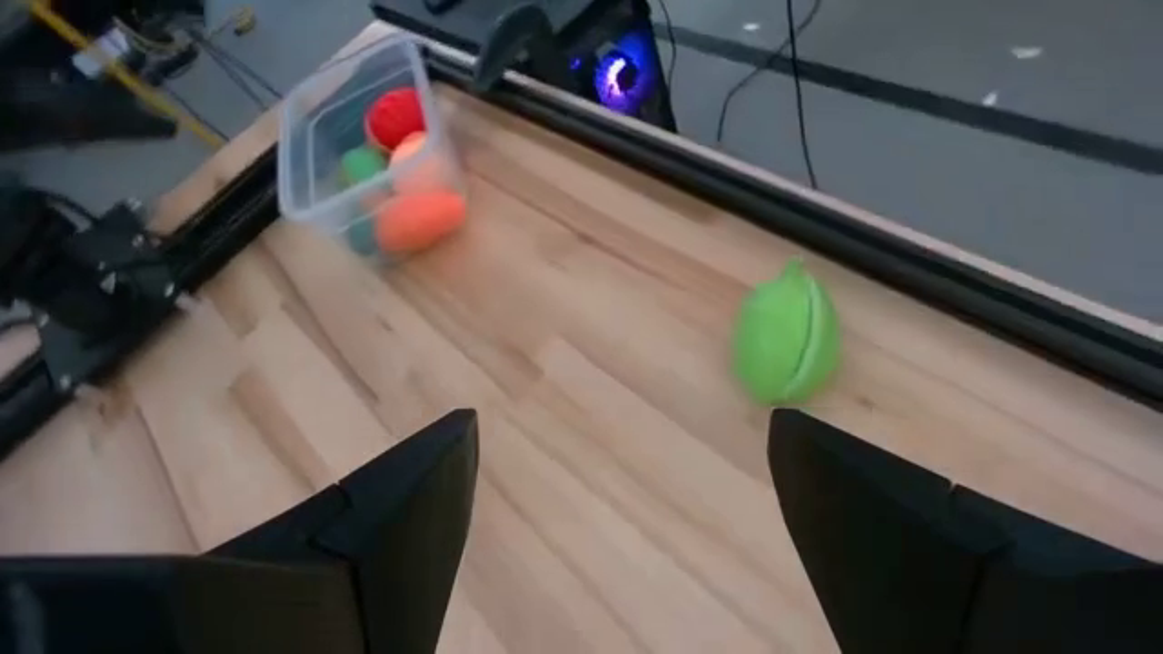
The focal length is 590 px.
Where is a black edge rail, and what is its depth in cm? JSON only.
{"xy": [1096, 347], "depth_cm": 25.9}
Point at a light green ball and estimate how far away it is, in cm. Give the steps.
Pixel: (789, 326)
Edge pixels: (738, 375), (833, 305)
Apparent size = sqrt((833 - 738)^2 + (375 - 305)^2) = 118 px
Physical size ≈ 5.7 cm
Depth = focal length * physical size / apparent size = 590 * 5.7 / 118 = 28.5 cm
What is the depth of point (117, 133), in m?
0.285
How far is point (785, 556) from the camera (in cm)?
27.0
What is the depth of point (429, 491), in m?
0.078
